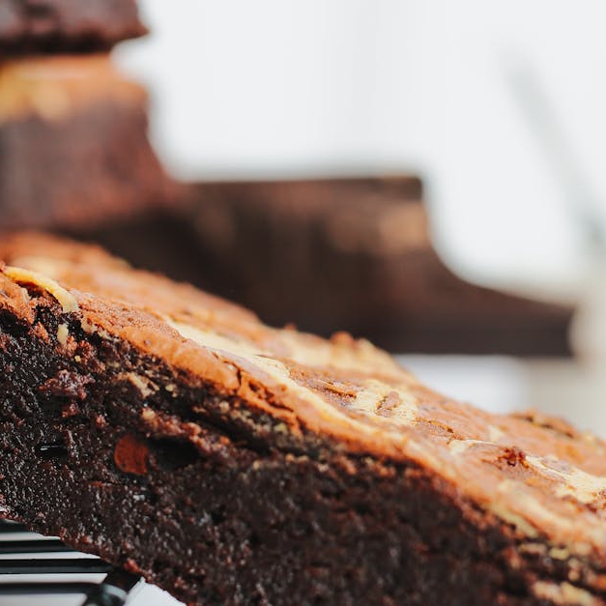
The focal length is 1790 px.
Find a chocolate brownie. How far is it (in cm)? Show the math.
Position in the image: (335, 266)
Edges: (74, 231), (568, 325)
Size in the image = √((568 - 74)² + (325 - 231)²) = 503 px
Actual size ≈ 6.5 cm
Distance = focal length × actual size / size in the image = 1790 × 6.5 / 503 = 23.1 cm
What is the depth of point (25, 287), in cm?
14.0
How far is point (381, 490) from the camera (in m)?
0.13
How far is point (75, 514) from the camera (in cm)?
14.0
